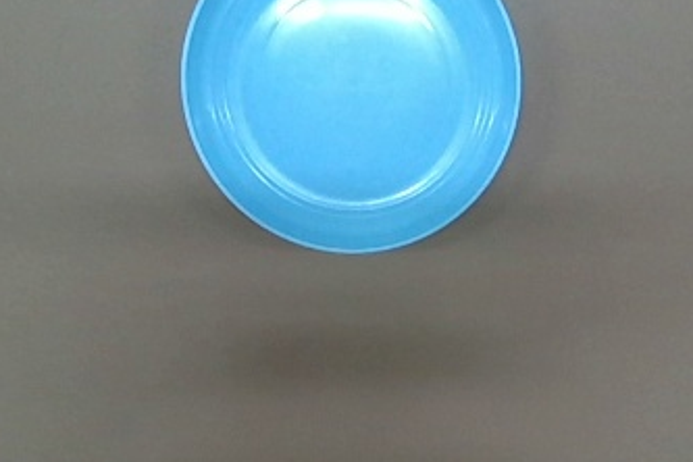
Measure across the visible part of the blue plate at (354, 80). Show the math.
Actual size ≈ 19.7 cm
Edges: (182, 80), (519, 80)
Size in the image = 519 - 182 = 337 px
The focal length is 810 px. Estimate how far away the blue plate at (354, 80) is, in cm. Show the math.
Distance = focal length · actual size / size in the image = 810 · 19.7 / 337 = 47.4 cm
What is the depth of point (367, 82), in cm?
48.7
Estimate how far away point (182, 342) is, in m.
0.530
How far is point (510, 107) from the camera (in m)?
0.481
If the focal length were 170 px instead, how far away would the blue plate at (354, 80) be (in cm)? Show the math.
Distance = focal length · actual size / size in the image = 170 · 19.7 / 337 = 9.9 cm
